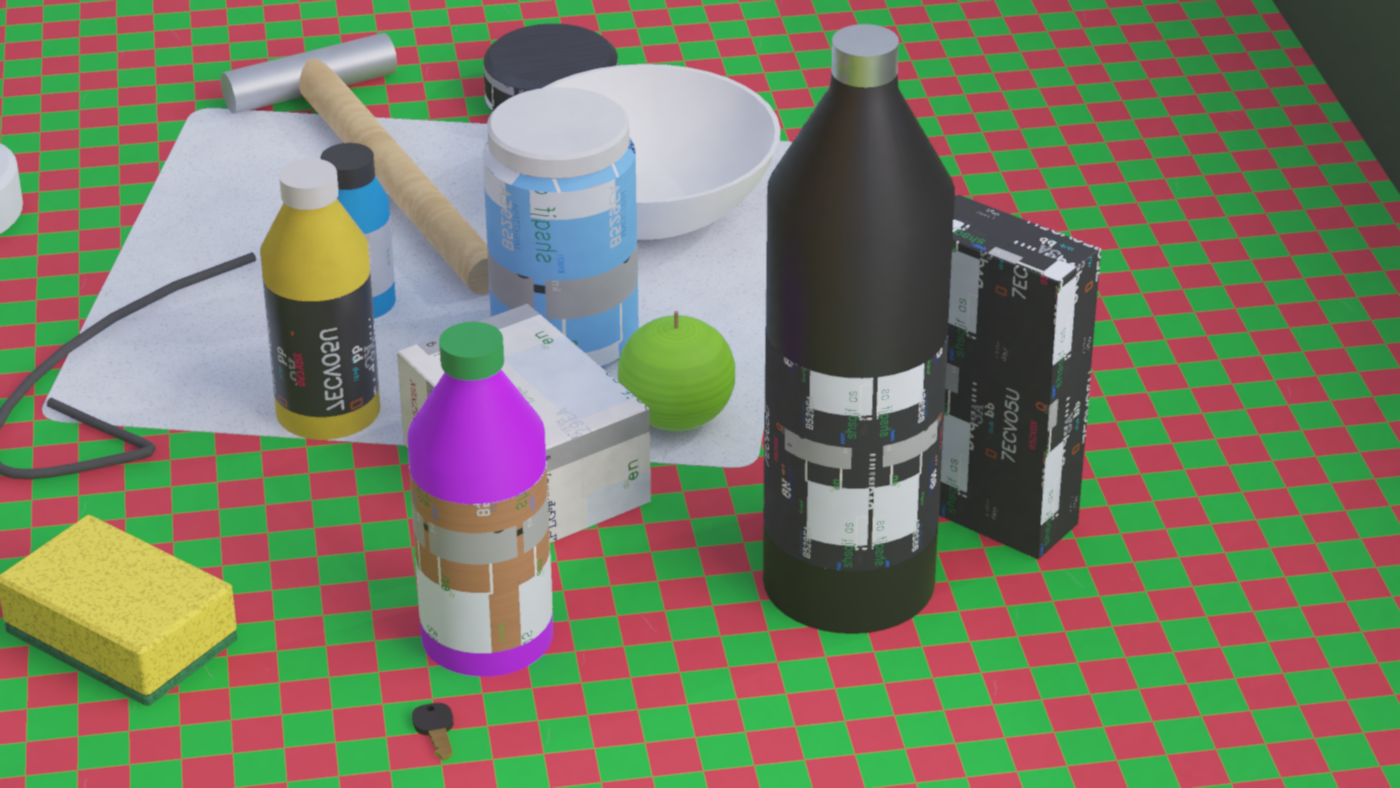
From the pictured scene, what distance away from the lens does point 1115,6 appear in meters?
2.102

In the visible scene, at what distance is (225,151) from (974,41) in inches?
19.51

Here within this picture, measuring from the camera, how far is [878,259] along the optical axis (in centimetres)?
143.6

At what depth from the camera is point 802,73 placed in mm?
2028

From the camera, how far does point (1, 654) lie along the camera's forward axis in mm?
1552

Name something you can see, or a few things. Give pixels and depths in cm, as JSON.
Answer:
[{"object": "key", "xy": [435, 726], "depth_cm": 150.1}, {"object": "bottle", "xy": [856, 351], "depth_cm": 146.5}]

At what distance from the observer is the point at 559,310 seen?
171.6cm

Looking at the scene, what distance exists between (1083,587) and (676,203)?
0.361 meters

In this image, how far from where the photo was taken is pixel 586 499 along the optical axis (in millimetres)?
1622

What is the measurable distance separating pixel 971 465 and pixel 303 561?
0.347 metres

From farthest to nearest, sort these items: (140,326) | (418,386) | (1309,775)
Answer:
(140,326) → (418,386) → (1309,775)

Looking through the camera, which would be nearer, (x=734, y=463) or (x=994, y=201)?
(x=734, y=463)

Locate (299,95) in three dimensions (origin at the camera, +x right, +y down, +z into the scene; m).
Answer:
(-0.255, -0.190, 1.996)

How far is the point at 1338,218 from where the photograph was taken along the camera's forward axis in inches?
74.06

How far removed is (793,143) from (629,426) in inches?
8.76

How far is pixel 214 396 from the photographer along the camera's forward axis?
1.732 metres

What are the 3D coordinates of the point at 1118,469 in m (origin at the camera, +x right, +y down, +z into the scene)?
(0.223, 0.040, 1.675)
